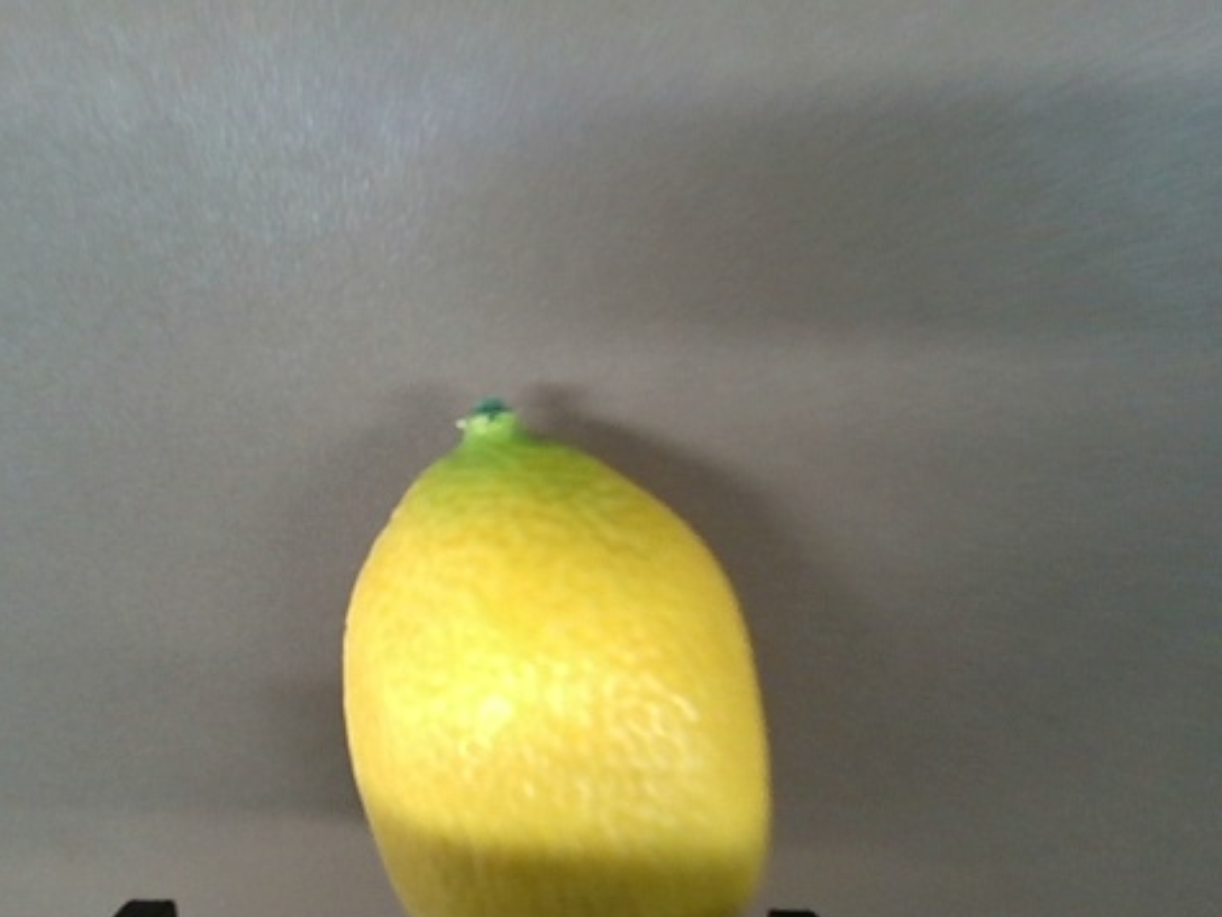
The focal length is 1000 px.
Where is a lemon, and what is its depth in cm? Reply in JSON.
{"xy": [559, 731], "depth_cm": 12.3}
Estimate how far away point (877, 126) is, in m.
0.145
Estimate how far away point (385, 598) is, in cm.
13.3
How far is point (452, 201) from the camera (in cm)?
15.4
